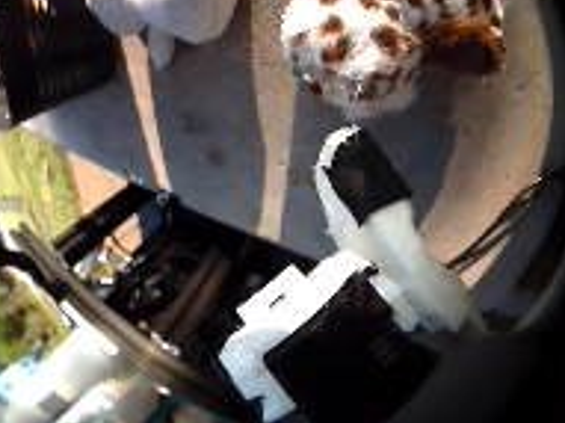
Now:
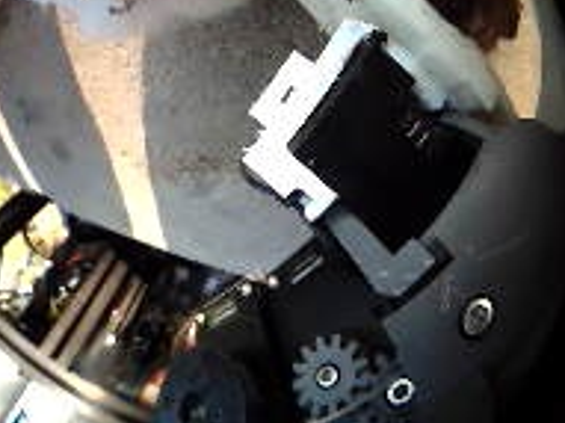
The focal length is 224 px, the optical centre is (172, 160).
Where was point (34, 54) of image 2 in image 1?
[217, 81]
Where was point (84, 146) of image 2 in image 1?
[243, 155]
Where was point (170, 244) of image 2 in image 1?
[290, 244]
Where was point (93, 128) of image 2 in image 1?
[258, 143]
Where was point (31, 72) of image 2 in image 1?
[209, 94]
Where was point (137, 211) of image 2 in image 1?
[271, 213]
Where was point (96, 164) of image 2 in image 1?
[249, 170]
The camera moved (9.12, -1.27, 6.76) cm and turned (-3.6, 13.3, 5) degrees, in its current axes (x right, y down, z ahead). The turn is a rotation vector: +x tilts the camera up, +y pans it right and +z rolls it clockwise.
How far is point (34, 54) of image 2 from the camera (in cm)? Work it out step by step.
Match in image 1: (217, 81)
Lens distortion: too large to triangulate
Estimated depth ≈ 14.1 cm
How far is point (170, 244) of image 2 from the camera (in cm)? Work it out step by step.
Match in image 1: (290, 244)
Lens distortion: too large to triangulate
Estimated depth ≈ 21.2 cm
